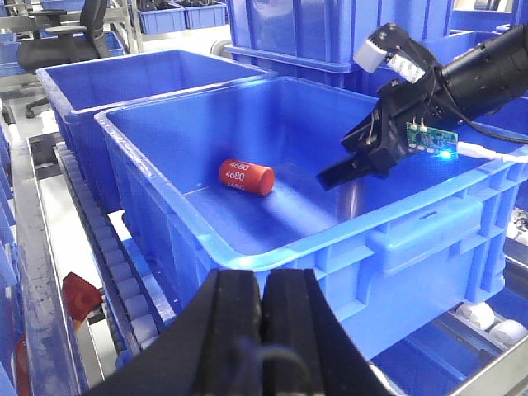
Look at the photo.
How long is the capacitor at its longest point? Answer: 9.4 cm
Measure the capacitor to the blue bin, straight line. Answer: 36.4 cm
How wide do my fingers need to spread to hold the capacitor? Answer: 4.4 cm
